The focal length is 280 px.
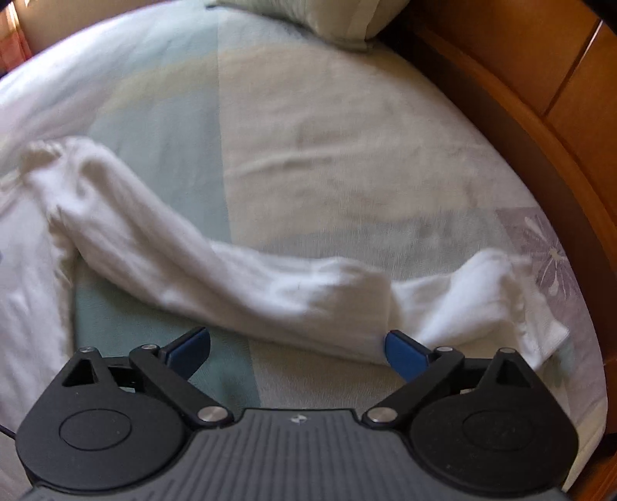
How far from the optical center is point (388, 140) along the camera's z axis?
263mm

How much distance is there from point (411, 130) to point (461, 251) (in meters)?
0.157

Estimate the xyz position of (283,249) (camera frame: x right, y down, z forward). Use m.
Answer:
(-0.010, -0.009, 0.193)

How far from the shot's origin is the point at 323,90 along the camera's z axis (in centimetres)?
30.3

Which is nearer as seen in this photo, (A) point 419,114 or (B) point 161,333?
(B) point 161,333

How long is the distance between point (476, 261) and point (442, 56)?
33.8cm

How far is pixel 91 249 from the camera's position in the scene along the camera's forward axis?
175mm

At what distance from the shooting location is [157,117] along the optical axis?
0.272 meters

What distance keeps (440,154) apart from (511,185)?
9.6 centimetres

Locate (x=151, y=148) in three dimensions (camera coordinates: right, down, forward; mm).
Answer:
(-148, -115, 245)

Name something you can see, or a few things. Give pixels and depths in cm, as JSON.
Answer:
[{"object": "patchwork bedsheet", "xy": [347, 135], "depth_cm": 26.2}]

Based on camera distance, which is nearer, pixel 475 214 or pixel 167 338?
pixel 167 338

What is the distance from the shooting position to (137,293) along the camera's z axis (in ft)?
0.571

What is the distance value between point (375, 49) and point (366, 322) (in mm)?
485

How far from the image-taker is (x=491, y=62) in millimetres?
239

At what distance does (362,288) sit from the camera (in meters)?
0.144

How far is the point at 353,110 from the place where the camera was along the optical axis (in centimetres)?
28.4

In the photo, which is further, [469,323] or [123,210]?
[123,210]
